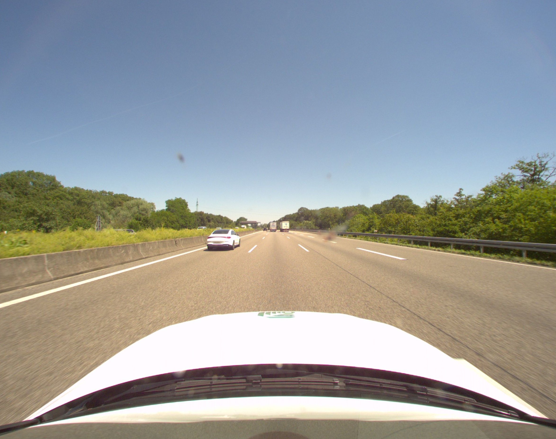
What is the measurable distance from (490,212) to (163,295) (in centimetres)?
1911

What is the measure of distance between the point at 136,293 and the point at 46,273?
3.96 meters

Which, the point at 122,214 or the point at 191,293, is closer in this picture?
the point at 191,293

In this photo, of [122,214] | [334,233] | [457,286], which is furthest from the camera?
[122,214]

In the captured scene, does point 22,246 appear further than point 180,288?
Yes

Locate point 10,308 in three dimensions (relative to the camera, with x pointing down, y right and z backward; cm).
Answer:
(174, -527, -435)

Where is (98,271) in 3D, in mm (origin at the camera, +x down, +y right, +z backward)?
(1952, -6866, -8553)

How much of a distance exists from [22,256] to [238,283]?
20.4ft

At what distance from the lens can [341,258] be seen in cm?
1095

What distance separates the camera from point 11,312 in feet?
13.6

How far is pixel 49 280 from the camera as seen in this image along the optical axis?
6755 mm

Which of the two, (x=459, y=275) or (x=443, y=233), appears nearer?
(x=459, y=275)

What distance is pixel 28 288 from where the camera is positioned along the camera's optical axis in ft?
19.8

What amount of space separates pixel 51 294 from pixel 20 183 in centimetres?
8729

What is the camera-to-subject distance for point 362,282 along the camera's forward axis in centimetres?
618

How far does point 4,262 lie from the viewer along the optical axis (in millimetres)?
5802

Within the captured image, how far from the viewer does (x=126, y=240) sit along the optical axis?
11.1 meters

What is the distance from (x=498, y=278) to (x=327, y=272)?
476cm

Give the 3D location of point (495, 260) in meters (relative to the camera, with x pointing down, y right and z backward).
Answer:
(1.75, 9.33, -9.99)

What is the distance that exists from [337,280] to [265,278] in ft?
6.82

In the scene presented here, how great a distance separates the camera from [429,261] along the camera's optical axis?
384 inches

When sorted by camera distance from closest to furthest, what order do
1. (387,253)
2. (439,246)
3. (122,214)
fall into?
(387,253) → (439,246) → (122,214)

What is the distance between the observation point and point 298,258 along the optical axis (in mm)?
11235
